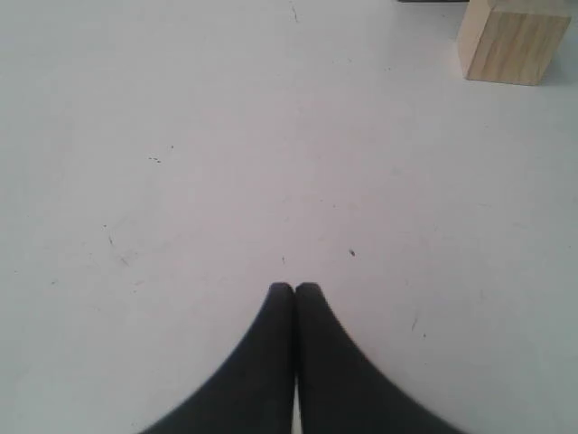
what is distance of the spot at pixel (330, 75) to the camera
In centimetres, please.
Somewhere near 42.4 cm.
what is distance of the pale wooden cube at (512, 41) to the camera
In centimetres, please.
Somewhere near 39.6 cm.
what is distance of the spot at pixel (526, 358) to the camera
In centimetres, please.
Somewhere near 24.2 cm.
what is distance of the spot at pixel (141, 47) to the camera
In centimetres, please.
Somewhere near 44.6 cm.
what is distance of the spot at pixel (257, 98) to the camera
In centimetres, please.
Somewhere near 39.7 cm.
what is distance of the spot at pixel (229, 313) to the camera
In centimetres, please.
Somewhere near 24.8 cm.
